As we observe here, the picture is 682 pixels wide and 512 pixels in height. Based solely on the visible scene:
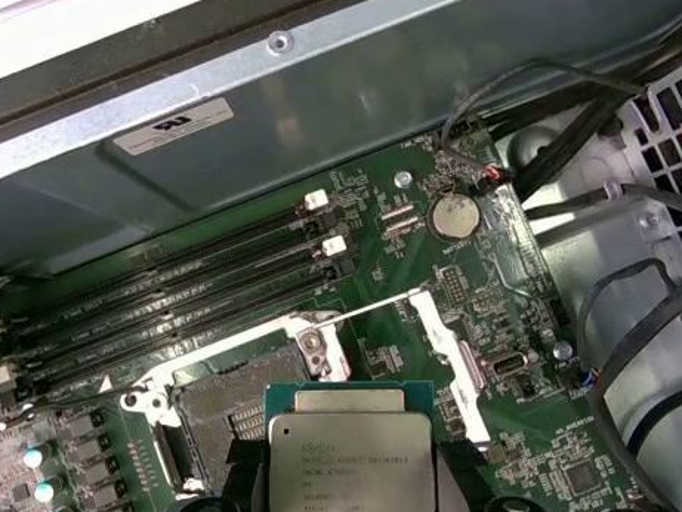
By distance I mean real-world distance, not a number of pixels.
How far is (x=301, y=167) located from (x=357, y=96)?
76 millimetres

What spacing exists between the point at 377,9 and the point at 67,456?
22.8 cm

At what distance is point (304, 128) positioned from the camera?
0.187 metres

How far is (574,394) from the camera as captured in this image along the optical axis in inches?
10.06

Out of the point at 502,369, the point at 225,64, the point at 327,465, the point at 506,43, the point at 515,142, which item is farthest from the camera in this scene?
the point at 515,142

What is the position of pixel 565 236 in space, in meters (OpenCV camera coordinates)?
(0.104, -0.009, 0.274)

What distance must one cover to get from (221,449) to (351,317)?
7.8cm

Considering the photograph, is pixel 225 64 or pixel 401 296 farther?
pixel 401 296

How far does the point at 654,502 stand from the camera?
249mm

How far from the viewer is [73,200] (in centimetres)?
17.1

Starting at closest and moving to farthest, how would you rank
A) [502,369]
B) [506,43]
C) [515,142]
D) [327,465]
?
[327,465], [506,43], [502,369], [515,142]

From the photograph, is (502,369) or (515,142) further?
(515,142)

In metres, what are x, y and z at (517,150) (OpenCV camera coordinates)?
(0.083, -0.050, 0.278)

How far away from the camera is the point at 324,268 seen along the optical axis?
25.4 cm

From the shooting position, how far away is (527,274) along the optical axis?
10.18 inches

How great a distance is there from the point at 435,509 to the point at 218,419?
127 millimetres

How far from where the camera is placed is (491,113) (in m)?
0.274

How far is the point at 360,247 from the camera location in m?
0.258

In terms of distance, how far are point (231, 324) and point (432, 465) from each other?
0.129 metres

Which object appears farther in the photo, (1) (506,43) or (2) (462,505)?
(1) (506,43)

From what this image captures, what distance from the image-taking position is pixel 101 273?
0.837ft

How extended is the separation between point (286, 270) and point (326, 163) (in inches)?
1.96

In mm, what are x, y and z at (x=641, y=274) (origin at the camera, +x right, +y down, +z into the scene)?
(137, 8, 271)
